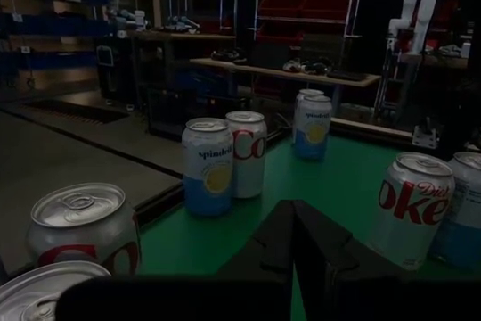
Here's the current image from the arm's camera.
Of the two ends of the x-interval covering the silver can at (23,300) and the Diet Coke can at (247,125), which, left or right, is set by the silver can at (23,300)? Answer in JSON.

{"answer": "left"}

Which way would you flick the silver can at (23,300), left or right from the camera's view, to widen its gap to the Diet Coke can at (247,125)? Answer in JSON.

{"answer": "left"}

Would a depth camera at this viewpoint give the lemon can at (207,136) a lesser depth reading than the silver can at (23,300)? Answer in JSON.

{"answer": "no"}

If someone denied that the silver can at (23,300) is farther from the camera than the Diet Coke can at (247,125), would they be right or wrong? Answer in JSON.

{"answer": "right"}

